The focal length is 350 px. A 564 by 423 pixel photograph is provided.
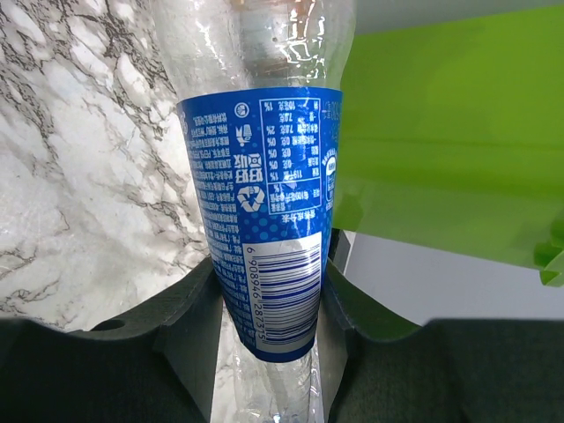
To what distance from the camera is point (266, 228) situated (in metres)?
0.098

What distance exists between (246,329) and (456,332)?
94mm

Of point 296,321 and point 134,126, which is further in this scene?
point 134,126

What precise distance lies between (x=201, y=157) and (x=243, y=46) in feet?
0.109

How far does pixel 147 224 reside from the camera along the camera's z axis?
0.959 ft

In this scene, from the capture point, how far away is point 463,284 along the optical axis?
2.697ft

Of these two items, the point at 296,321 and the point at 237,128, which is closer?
the point at 237,128

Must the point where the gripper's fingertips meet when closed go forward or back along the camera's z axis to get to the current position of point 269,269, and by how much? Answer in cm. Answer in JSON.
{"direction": "back", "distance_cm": 4.6}

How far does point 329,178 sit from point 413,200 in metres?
0.356

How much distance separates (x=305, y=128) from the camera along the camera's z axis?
90mm

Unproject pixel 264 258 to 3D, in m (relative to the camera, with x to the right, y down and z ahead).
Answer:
(-0.006, 0.013, 0.102)

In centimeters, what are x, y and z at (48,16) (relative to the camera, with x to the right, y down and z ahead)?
(-14.1, -11.8, 20.3)

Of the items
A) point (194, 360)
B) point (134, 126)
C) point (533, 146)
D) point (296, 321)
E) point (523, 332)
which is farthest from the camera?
point (533, 146)

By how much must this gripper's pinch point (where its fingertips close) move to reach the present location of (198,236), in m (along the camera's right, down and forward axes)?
(-0.082, 0.002, 0.206)

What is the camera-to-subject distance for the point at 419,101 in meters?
0.405

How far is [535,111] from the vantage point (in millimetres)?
346

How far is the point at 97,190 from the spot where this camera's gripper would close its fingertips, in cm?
16.5

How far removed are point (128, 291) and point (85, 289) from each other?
3.9 centimetres

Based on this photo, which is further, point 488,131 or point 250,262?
point 488,131

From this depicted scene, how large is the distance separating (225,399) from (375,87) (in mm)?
447

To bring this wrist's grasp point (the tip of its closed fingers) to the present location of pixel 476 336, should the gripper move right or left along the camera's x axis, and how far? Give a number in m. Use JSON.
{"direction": "right", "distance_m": 0.025}

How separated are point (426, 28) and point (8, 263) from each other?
515 mm

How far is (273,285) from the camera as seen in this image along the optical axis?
10.6 cm

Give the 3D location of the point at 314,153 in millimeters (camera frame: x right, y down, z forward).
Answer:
(8, -17, 94)

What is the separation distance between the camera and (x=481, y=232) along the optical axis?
43.9cm

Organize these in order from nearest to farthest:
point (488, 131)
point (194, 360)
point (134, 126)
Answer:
point (194, 360) → point (134, 126) → point (488, 131)

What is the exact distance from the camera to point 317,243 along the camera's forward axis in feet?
0.349
